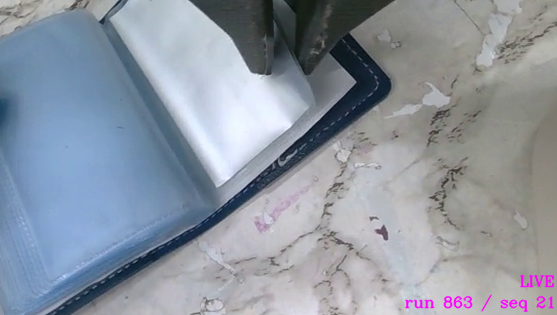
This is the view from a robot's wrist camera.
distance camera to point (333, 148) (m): 0.151
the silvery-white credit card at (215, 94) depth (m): 0.158
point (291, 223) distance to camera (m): 0.150
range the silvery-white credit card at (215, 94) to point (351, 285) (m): 0.079
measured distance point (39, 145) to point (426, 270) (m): 0.129
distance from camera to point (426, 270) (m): 0.137
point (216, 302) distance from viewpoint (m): 0.152
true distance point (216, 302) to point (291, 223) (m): 0.036
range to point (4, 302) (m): 0.137
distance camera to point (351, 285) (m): 0.142
